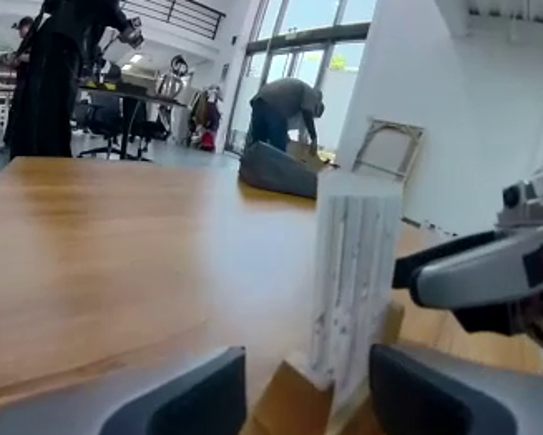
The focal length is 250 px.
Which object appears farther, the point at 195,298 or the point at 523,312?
the point at 195,298

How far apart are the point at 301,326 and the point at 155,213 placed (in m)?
0.289

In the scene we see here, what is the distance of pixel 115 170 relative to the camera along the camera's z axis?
586mm

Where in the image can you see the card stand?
(349,299)

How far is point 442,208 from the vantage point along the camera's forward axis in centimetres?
230.8

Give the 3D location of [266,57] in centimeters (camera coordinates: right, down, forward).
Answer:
(-15.7, -311.5, 443.3)

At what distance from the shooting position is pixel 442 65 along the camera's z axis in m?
2.153

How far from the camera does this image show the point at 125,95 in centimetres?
142.1

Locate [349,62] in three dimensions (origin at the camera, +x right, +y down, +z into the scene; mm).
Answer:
(1099, -2314, 3251)

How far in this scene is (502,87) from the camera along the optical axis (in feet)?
5.689

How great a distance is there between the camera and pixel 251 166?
75.3 cm

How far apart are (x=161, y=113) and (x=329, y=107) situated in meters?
2.461

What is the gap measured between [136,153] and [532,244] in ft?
10.192

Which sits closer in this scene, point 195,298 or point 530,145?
point 195,298

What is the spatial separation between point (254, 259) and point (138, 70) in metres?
6.713

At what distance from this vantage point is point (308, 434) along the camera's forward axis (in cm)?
9.9

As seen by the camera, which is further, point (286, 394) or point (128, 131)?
point (128, 131)

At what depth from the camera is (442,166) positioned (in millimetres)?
2283
